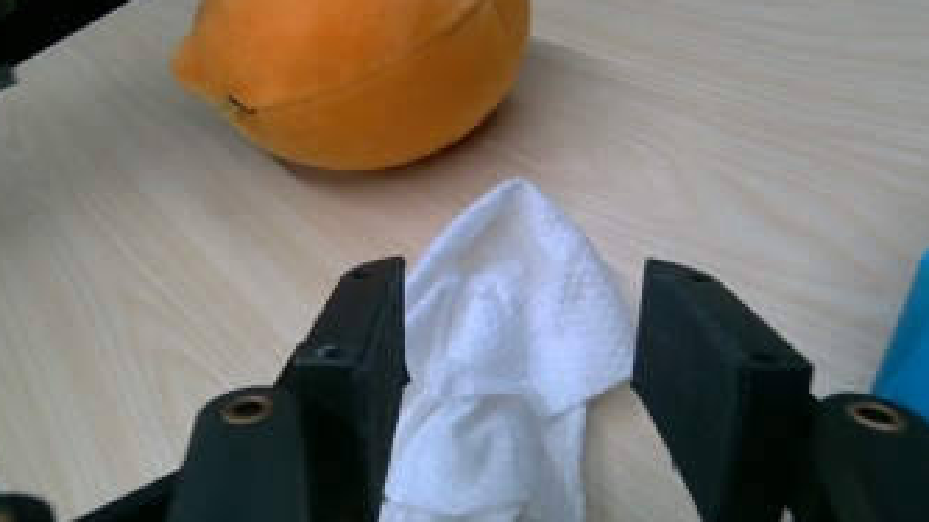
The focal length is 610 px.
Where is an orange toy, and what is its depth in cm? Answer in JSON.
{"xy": [350, 51], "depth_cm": 21.0}
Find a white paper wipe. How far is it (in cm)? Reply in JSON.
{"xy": [517, 322], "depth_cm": 17.9}
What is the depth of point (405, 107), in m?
0.225
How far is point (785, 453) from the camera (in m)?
0.072
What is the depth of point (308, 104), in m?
0.220
